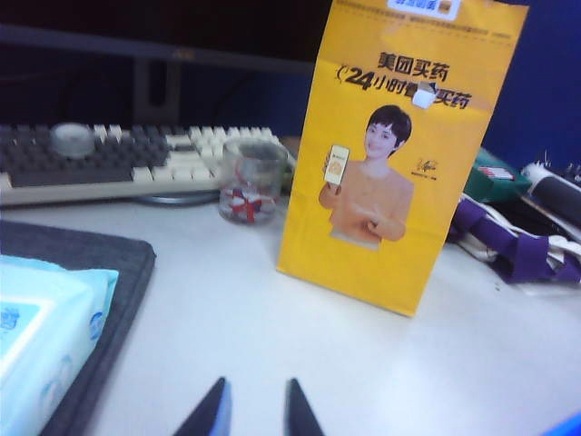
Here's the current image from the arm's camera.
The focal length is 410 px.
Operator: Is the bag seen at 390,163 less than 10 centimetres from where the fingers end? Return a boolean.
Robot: false
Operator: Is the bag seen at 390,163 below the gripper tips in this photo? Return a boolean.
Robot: false
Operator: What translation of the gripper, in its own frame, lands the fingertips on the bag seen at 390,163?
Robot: right 8.8 centimetres, down 5.4 centimetres, forward 27.6 centimetres
